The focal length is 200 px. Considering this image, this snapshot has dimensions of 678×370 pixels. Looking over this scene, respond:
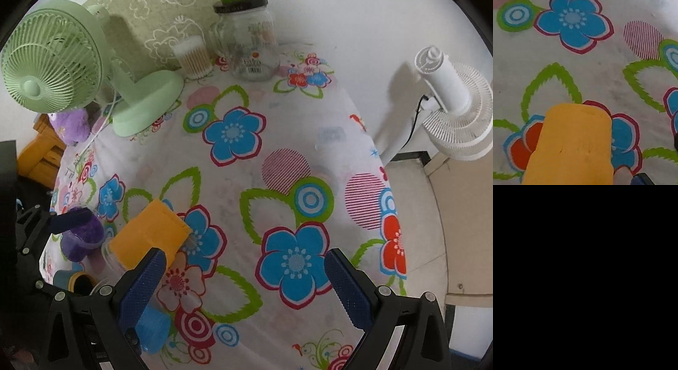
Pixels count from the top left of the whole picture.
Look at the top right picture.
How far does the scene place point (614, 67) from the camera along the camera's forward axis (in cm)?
20.2

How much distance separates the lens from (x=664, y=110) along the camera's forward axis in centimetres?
19.2

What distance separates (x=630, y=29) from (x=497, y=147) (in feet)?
0.634

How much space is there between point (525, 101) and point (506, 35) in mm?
85

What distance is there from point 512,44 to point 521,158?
0.402 ft

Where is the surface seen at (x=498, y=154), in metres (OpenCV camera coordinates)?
(-0.079, 0.057, 0.162)

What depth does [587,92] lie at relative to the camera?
0.190 metres

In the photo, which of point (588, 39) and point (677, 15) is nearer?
point (588, 39)

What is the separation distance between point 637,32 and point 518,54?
0.138 metres

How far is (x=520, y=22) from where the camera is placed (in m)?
0.214

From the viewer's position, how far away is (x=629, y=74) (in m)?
0.201

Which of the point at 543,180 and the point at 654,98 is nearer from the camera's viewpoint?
the point at 543,180

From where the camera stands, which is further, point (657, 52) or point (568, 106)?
point (657, 52)

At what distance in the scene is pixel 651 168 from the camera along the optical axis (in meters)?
0.171

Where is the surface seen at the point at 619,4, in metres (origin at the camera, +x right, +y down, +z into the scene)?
(0.048, -0.114, 0.236)

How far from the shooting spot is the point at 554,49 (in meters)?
0.203

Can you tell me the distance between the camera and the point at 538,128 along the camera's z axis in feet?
0.571

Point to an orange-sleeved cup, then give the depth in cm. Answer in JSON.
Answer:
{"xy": [571, 157], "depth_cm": 11.2}
